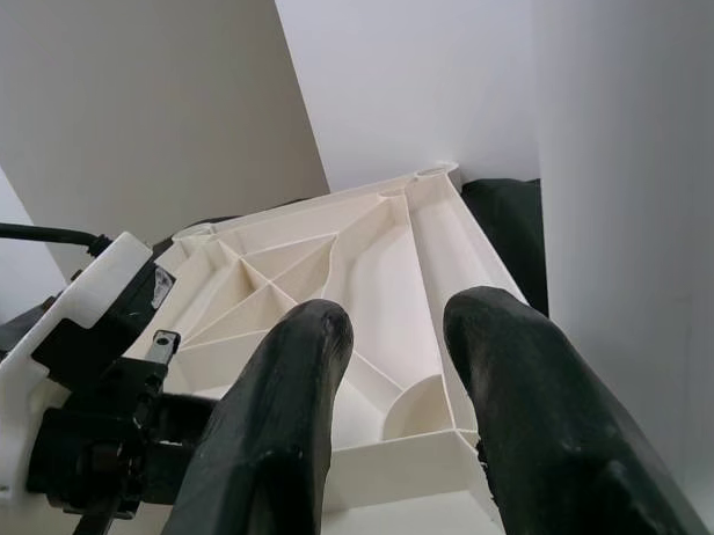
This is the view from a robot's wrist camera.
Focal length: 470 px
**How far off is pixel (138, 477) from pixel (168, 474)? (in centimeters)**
Looks like 1.1 cm.

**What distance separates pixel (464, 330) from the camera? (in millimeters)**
90 mm from the camera.

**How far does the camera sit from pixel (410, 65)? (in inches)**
Roughly 22.5 in from the viewpoint.

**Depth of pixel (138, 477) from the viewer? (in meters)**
The camera is 0.180 m from pixel (138, 477).

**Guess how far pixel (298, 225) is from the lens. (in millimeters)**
Estimated at 571 mm.

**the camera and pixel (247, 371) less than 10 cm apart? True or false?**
true

